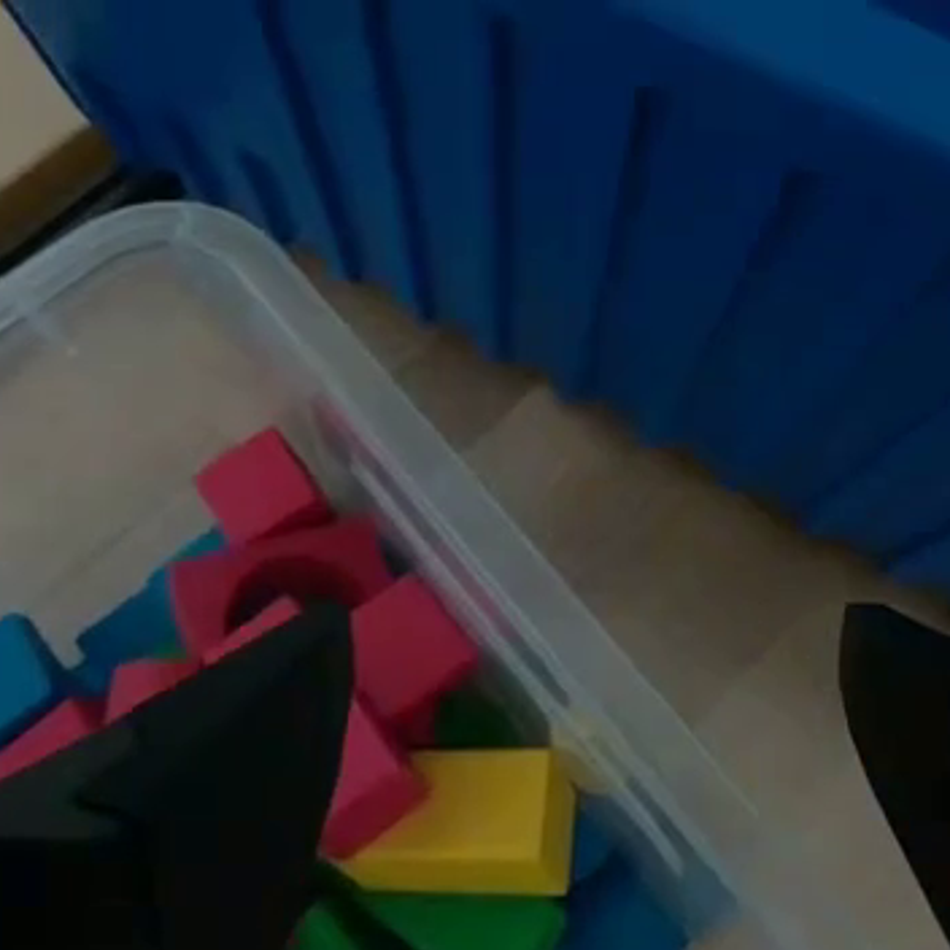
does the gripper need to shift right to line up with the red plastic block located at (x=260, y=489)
No
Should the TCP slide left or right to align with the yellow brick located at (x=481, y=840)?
left
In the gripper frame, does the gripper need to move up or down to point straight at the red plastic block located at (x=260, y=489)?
down
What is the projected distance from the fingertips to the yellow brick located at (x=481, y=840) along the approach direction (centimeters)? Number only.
8.2
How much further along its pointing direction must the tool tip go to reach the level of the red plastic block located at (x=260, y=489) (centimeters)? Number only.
15.2
